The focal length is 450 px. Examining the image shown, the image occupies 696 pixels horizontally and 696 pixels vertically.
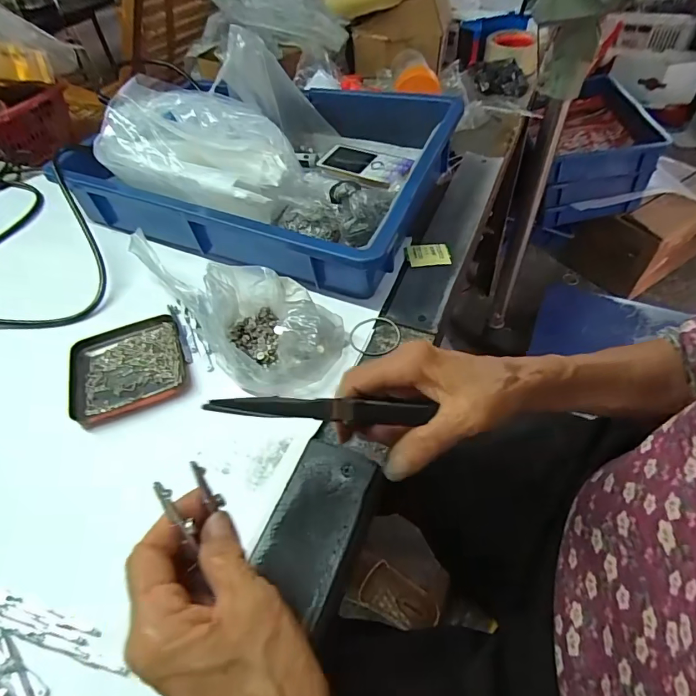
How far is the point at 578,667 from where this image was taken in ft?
0.871

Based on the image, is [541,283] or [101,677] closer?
[101,677]

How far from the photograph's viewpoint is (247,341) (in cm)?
42.3

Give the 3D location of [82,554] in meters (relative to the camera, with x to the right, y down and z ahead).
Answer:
(-0.185, 0.144, 0.315)

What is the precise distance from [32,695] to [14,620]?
0.049m

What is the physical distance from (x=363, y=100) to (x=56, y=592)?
0.594 m

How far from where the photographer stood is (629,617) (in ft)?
0.792

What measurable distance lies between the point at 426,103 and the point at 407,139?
52 mm

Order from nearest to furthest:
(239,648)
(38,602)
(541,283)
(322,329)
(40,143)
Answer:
(239,648)
(38,602)
(322,329)
(40,143)
(541,283)

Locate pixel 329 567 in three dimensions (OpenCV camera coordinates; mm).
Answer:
(-12, 137, 284)

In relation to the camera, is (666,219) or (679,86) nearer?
(666,219)

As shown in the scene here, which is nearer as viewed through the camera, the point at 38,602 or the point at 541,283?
the point at 38,602

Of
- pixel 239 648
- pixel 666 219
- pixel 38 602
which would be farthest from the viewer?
pixel 666 219

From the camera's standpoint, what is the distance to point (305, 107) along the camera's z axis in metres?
0.580

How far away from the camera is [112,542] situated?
0.317 metres

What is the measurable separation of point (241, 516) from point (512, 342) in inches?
42.89

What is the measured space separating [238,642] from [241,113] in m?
0.474

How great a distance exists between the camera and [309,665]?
183 millimetres

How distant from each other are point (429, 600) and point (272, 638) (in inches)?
31.27

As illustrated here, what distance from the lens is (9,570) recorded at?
0.306 meters

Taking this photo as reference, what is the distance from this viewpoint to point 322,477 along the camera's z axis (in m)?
0.323

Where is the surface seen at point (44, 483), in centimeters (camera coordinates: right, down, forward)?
(-23.6, 10.5, 35.0)

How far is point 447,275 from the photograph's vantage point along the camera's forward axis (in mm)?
460
